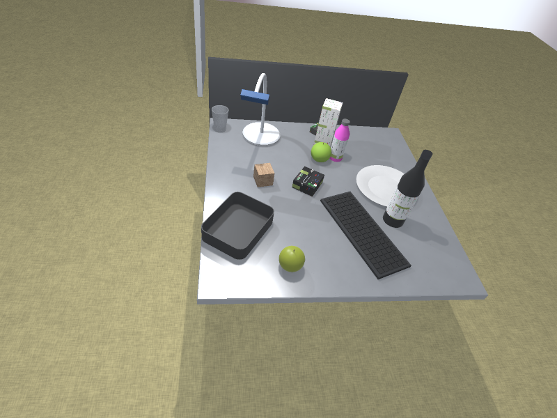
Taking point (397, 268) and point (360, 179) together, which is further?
point (360, 179)

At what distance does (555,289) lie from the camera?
221.5 cm

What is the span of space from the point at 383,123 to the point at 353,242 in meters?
0.91

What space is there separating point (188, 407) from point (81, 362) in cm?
51.5

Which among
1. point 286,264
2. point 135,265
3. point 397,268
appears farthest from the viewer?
point 135,265

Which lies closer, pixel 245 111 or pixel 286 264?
pixel 286 264

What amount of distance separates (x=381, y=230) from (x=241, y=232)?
1.565ft

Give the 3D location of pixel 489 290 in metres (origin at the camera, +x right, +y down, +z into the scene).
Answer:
(1.234, 0.475, 2.152)

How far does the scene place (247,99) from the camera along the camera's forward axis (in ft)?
3.90

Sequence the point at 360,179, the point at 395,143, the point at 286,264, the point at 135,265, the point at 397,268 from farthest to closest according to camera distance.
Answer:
the point at 135,265, the point at 395,143, the point at 360,179, the point at 397,268, the point at 286,264

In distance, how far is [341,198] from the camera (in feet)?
4.38

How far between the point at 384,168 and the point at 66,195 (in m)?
1.90

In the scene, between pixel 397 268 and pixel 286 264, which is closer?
pixel 286 264

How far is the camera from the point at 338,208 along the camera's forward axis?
51.05 inches

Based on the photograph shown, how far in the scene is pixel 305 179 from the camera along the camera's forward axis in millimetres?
1348

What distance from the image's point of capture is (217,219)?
1214 mm

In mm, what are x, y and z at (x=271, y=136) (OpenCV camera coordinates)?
(-28, -307, 1549)

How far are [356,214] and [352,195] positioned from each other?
0.10 m

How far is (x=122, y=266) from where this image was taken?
6.453 feet

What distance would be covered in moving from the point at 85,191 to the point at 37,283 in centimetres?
66.4

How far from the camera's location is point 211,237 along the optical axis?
111.0 centimetres

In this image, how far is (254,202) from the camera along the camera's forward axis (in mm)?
1239

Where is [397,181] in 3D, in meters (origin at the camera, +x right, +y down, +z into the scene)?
(0.475, -0.109, 1.461)
